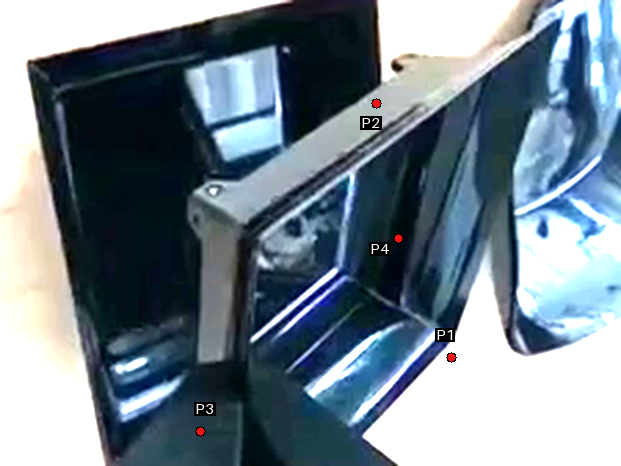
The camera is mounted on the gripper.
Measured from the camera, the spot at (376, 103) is 12.5 centimeters away.
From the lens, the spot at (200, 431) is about 8.4 centimeters away.
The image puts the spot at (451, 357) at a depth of 20.9 centimeters.
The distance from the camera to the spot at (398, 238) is 12.9 centimeters.
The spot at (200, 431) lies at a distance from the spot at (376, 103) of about 5.8 centimeters.
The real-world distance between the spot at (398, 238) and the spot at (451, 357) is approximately 8.7 centimeters.
